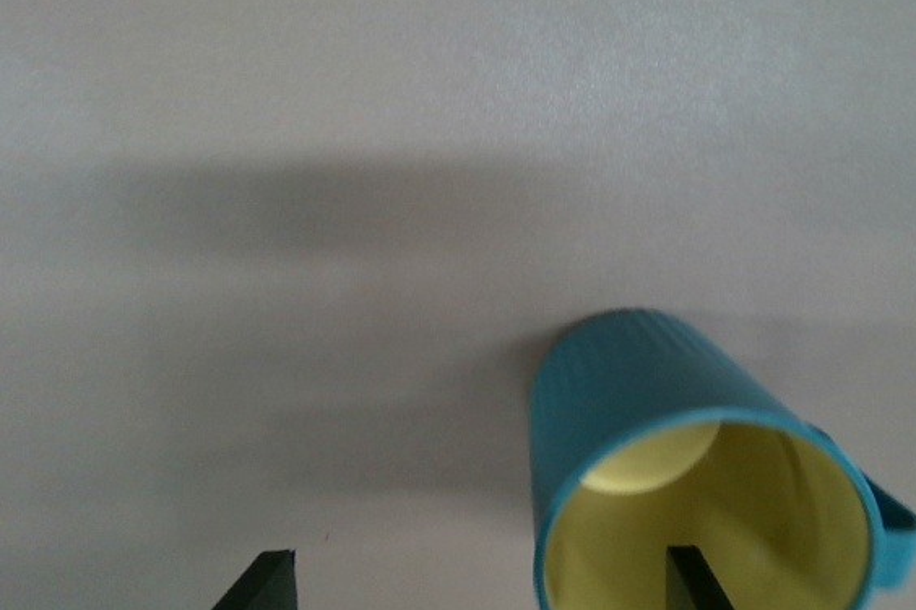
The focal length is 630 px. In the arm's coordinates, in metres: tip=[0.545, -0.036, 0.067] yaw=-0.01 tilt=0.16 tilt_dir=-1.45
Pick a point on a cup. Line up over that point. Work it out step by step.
Cup: pixel (661, 448)
Where the gripper would land: (488, 438)
Offset right in the image ≈ 0.064 m
Offset up in the image ≈ -0.004 m
Image right, in the arm's axes = (cos(yaw), sin(yaw)) = (cos(-0.01), sin(-0.01)) = (1.000, -0.010)
Image up, in the arm's axes = (-sin(yaw), cos(yaw)) = (0.010, 1.000)
Move = offset right · image right + offset up · image up = 0.064 · (1.000, -0.010) + (-0.004) · (0.010, 1.000) = (0.064, -0.005) m
New position = tip + move = (0.545, -0.036) + (0.064, -0.005) = (0.609, -0.041) m
Distance to move = √(0.064² + (-0.005)²) = 0.064 m
Lined up to begin with (within 0.02 m)? 0.064 ≥ 0.02, so no
